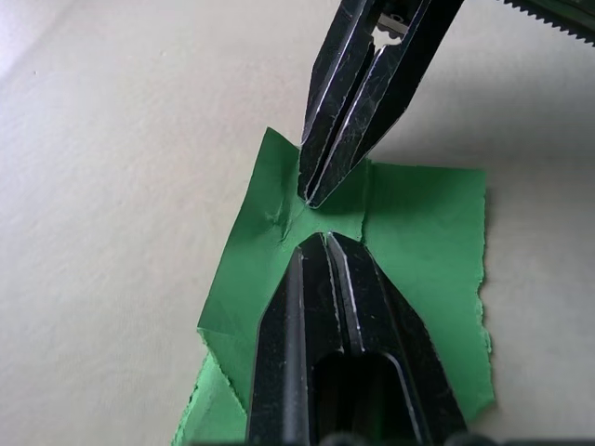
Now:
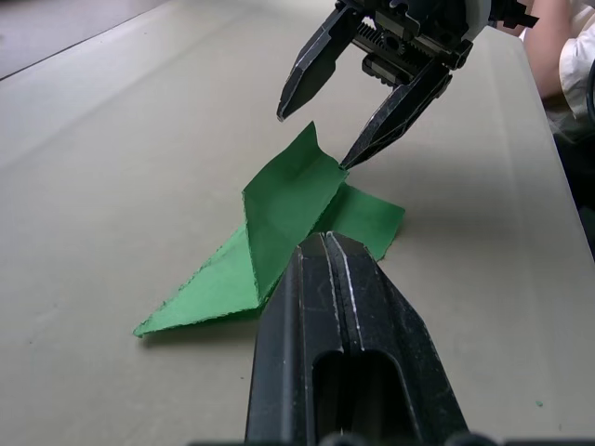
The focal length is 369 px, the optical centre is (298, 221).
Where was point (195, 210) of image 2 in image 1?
[126, 311]
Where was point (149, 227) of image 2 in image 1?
[46, 383]
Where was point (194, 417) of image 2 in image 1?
out of view
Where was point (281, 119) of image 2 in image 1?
moved
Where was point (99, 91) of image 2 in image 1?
out of view
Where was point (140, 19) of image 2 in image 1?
out of view
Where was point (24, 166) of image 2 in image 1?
out of view
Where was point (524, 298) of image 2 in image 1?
out of view
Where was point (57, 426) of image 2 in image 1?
out of view
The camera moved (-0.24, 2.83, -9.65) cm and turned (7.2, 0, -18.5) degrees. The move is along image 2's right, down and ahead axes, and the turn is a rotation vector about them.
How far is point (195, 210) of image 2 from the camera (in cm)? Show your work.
Same point in image 1: (126, 311)
Lens distortion: small
Corrected for the turn = (126, 311) rotated by (-7.2, 0, 18.5) degrees = (93, 299)
Disparity in x = 93 - 195 = -102 px
Pixels from centre = 93 - 298 = -205 px
Depth = (focal length * move right - pixels from centre * move ahead) / disparity = (369 * (-0.24) - (-205) * (-9.65)) / (-102) = (-88.56 - 1978.25) / (-102) = -2066.81 / (-102) = 20.3 cm
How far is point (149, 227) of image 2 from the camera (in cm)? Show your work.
Same point in image 1: (46, 383)
Lens distortion: small
Corrected for the turn = (46, 383) rotated by (-7.2, 0, 18.5) degrees = (-15, 345)
Disparity in x = -15 - 149 = -164 px
Pixels from centre = -15 - 298 = -313 px
Depth = (focal length * move right - pixels from centre * move ahead) / disparity = (369 * (-0.24) - (-313) * (-9.65)) / (-164) = (-88.56 - 3020.45) / (-164) = -3109.01 / (-164) = 19.0 cm
